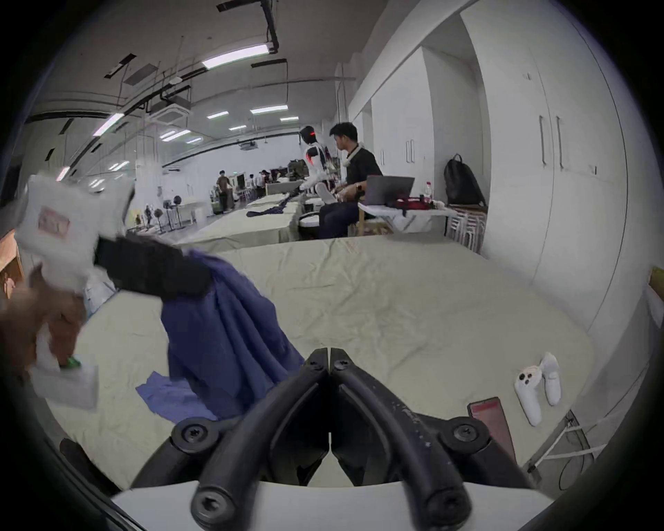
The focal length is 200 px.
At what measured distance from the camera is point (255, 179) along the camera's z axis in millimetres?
6487

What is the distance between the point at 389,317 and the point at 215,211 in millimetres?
7571

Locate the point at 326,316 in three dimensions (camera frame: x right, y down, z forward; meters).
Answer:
(-0.017, 0.135, 0.513)

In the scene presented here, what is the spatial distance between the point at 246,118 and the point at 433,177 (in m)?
7.354

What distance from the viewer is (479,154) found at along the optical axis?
1424 millimetres

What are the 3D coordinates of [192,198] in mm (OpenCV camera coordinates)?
(-4987, -2404, 5567)

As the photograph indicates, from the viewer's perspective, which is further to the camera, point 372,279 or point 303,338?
point 372,279

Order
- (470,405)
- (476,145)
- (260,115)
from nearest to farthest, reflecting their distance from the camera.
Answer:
(470,405) → (476,145) → (260,115)

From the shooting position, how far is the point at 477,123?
128.1 centimetres

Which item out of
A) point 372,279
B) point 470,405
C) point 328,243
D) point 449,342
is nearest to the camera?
point 470,405

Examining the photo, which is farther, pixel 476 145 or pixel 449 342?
pixel 476 145

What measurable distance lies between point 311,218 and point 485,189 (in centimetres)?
205.5

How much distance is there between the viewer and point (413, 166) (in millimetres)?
1853

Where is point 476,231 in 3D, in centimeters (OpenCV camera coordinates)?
(114.9, -27.7, 127.7)

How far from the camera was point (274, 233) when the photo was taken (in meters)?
1.470

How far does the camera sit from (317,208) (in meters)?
4.494

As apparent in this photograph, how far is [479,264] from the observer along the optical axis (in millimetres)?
727

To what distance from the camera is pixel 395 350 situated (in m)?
0.390

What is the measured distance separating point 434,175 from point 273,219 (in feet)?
5.267

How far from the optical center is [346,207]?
1610 millimetres

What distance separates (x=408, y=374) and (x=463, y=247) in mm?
882

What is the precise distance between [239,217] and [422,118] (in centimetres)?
234.2
